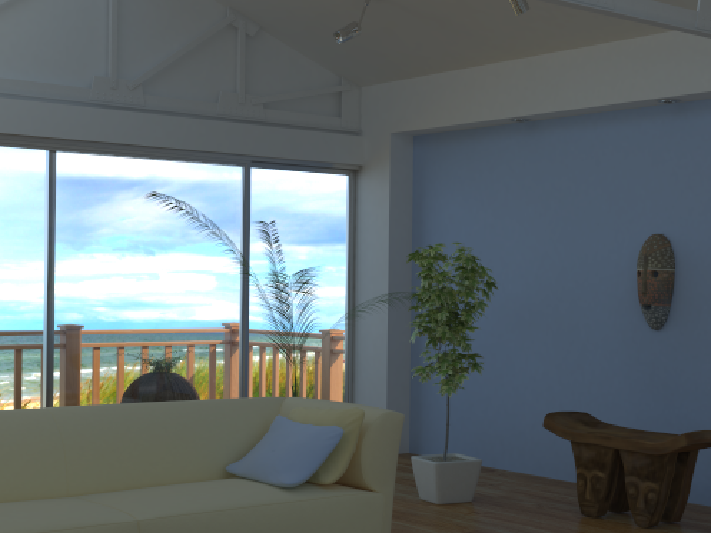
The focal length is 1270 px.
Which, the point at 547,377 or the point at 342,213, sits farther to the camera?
the point at 342,213

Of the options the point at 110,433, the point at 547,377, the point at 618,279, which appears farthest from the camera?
the point at 547,377

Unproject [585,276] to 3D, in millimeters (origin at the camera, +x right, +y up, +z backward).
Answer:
(1363, -59, -7427)

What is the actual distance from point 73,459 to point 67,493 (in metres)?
0.13

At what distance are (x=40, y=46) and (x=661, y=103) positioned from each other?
11.9 ft

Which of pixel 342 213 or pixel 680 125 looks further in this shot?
pixel 342 213

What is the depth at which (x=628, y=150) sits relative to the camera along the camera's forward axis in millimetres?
7164

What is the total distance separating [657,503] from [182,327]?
347 centimetres

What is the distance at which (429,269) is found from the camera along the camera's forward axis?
6640 millimetres

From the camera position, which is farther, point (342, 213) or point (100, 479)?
point (342, 213)

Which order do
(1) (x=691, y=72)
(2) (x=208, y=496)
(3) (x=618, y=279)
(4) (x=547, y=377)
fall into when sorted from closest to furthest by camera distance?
(2) (x=208, y=496)
(1) (x=691, y=72)
(3) (x=618, y=279)
(4) (x=547, y=377)

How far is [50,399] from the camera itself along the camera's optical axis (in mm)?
7732

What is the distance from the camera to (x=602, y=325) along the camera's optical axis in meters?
7.30

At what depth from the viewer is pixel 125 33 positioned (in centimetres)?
804

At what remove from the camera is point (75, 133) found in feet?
25.4

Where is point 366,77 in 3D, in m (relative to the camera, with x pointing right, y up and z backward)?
(0.09, 1.30, -8.79)

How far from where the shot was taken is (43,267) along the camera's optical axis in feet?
25.3

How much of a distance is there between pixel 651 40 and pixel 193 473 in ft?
11.1

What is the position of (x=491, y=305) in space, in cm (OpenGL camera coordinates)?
(87, -25, -811)

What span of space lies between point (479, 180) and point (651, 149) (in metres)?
1.48

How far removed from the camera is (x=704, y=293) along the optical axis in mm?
6688

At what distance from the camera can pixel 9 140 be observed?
7.58 metres

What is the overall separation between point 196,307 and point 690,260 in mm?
3215
